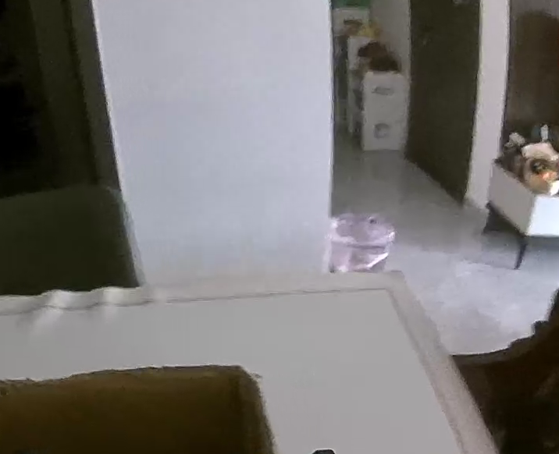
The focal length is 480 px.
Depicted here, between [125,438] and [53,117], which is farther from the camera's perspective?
[53,117]

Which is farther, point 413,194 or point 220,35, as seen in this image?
point 413,194

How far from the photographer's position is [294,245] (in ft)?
4.84

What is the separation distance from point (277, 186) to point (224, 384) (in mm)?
1153

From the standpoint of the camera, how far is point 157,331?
50.4 cm

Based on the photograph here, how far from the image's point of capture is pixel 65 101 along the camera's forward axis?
1317 mm

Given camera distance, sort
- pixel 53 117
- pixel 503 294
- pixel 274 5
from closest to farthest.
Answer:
pixel 274 5, pixel 53 117, pixel 503 294

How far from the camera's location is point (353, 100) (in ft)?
11.77

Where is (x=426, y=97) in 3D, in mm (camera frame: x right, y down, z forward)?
(1007, -893, 3070)

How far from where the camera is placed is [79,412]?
9.17 inches

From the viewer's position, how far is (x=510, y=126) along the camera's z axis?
221.2 centimetres

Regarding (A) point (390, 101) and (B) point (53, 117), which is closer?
(B) point (53, 117)

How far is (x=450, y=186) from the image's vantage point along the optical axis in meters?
2.89

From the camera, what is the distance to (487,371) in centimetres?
52.1

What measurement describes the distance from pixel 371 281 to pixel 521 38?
6.761 ft

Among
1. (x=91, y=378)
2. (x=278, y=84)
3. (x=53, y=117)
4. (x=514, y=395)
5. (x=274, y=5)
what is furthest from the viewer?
(x=53, y=117)

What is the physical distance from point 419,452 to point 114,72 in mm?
1123

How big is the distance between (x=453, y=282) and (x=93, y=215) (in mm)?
1726

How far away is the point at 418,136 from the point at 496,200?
43.77 inches

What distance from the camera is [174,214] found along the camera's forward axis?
4.469 ft

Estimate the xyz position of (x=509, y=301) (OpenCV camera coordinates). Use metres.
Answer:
(0.990, 0.261, 1.873)

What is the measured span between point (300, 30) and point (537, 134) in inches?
60.13

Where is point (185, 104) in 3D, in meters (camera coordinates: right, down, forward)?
(-0.233, -0.327, 1.230)
